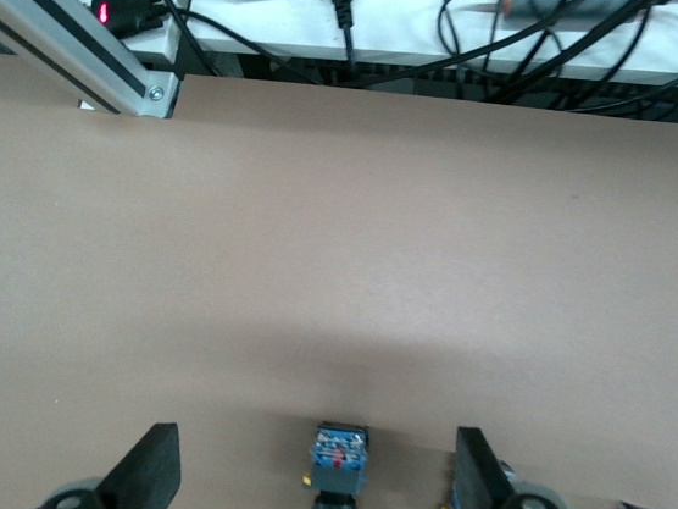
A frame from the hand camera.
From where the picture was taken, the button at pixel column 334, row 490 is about 30 centimetres away.
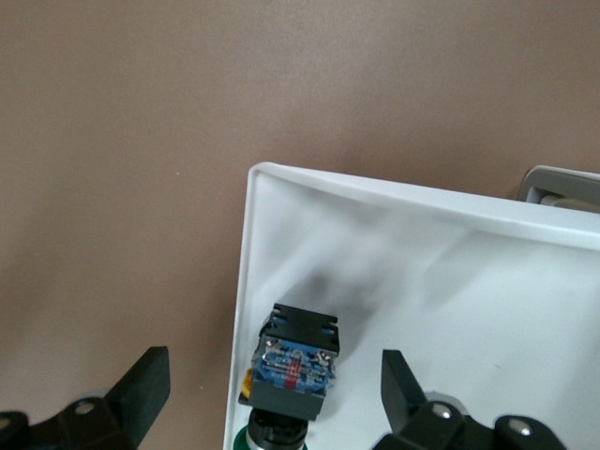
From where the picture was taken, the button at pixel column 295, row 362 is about 16 centimetres away.
